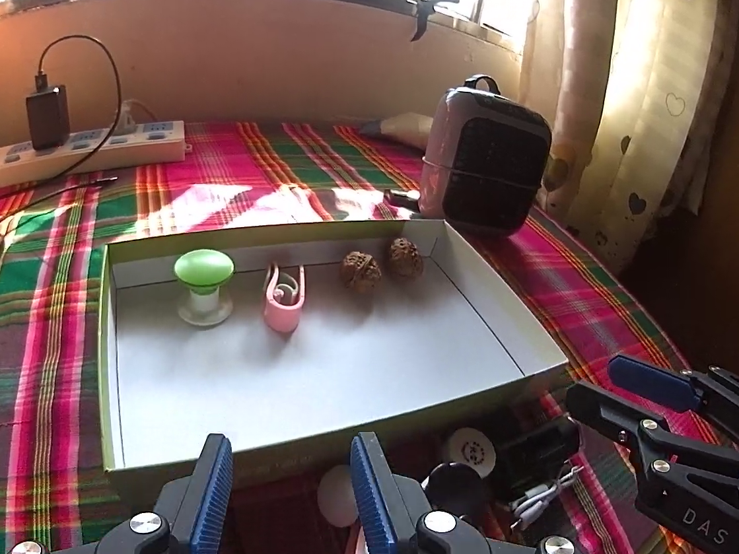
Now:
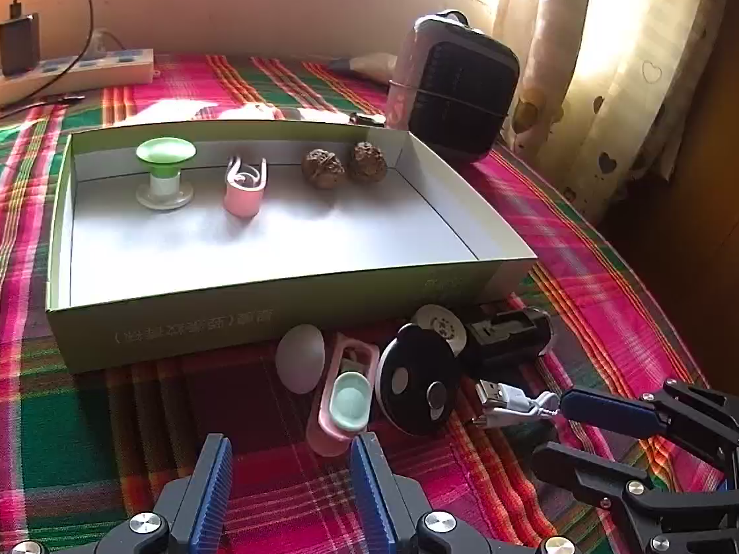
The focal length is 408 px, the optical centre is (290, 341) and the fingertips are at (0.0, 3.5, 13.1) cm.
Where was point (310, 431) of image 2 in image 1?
out of view
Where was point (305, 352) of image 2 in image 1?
[344, 490]
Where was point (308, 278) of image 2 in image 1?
[345, 429]
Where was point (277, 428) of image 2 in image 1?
out of view
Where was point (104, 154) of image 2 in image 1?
[142, 264]
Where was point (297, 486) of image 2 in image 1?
out of view
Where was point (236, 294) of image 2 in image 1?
[281, 451]
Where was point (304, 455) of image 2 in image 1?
out of view
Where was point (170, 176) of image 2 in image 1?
[209, 293]
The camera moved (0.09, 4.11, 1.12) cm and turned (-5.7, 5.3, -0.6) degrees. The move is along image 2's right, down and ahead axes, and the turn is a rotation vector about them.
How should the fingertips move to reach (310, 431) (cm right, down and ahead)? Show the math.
Same point in image 1: out of view, so can't triangulate
Depth ≈ 14.4 cm
Right of the camera = (x - centre x) · depth / focal length = (310 - 290) · 14.4 / 408 = 0.7 cm
Down from the camera = (y - centre y) · depth / focal length = (431 - 341) · 14.4 / 408 = 3.2 cm
From the fingertips = (right, down, depth) - fingertips = (0.7, 3.2, 14.4) - (0.0, 3.5, 13.1) = (0.7, -0.3, 1.3) cm
If I closed now, would that point be between the fingertips? maybe
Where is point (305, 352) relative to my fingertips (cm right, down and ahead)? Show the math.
Same point in image 1: (344, 490)
Lens distortion: too large to triangulate
Depth ≈ 14.4 cm
Right of the camera = (x - centre x) · depth / focal length = (305 - 290) · 14.4 / 408 = 0.5 cm
Down from the camera = (y - centre y) · depth / focal length = (352 - 341) · 14.4 / 408 = 0.4 cm
From the fingertips = (right, down, depth) - fingertips = (0.5, 0.4, 14.4) - (0.0, 3.5, 13.1) = (0.5, -3.1, 1.3) cm
If I closed now, would that point be between the fingertips? no
